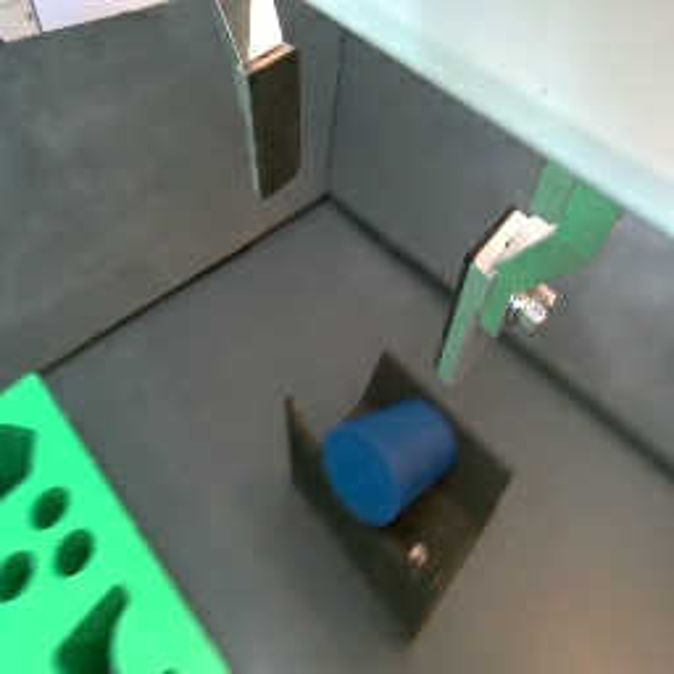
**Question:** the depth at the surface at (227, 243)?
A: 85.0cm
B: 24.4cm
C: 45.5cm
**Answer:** C

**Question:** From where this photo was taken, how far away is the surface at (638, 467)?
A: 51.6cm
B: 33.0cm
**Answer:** B

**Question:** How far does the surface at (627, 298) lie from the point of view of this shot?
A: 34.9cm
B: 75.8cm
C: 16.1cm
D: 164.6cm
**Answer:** A

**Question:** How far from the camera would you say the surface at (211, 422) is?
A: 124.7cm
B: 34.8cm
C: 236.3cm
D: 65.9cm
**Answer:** B

